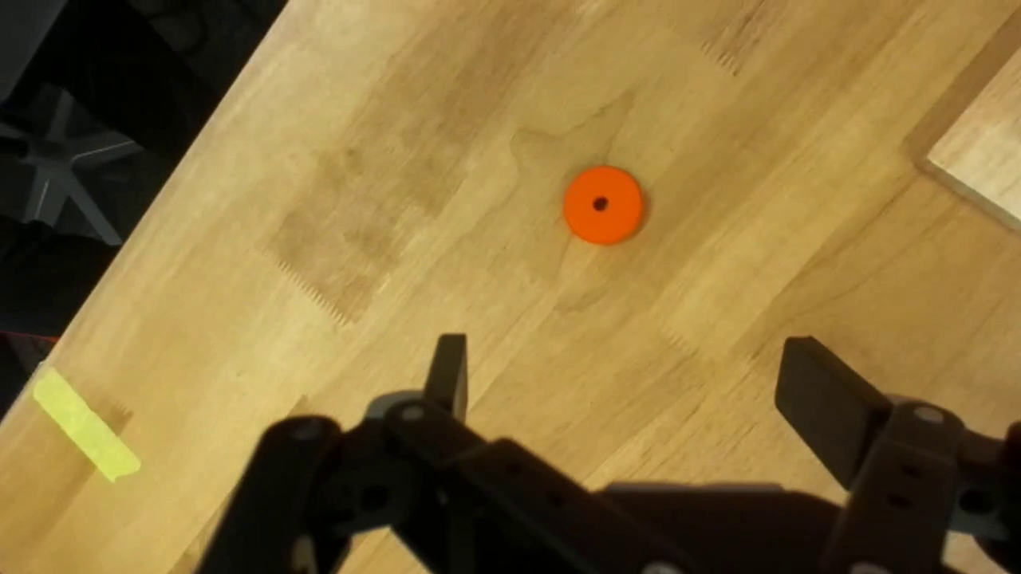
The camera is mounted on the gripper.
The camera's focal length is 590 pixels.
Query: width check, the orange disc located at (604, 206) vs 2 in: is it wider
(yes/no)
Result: no
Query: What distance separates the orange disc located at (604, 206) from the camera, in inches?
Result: 11.3 in
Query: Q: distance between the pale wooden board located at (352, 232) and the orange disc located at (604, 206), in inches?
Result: 5.4 in
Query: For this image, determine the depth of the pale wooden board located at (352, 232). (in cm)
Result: 32.0 cm
